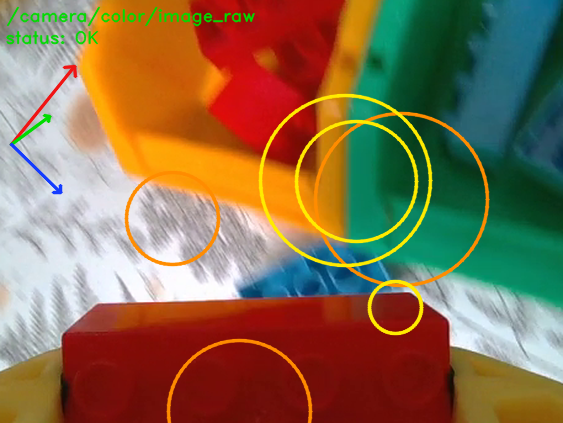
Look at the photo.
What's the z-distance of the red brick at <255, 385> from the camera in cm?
About 7.5 cm.
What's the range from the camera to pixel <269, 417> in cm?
About 7.5 cm.
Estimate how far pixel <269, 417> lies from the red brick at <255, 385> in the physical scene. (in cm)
About 0.5 cm.
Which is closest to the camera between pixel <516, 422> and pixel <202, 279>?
Pixel <516, 422>.
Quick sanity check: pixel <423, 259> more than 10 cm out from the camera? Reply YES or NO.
YES.
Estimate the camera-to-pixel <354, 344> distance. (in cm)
About 7.6 cm.
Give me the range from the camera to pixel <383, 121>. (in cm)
About 15.1 cm.
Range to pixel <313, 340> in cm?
About 7.5 cm.
